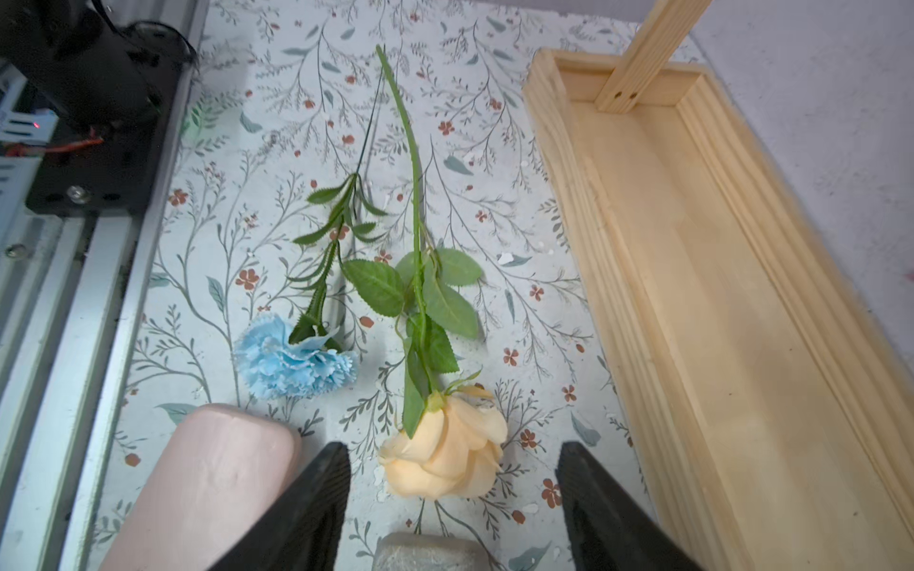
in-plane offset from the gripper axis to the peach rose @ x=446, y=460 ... left 0.005 m, then down 0.075 m
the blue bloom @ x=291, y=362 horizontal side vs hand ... left
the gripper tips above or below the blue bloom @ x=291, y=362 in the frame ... below
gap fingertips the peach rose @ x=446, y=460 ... 0.093 m
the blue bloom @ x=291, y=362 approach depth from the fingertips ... 0.080 m
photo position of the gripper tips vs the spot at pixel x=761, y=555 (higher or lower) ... higher
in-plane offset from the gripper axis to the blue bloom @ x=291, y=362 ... left 0.094 m, then down 0.033 m
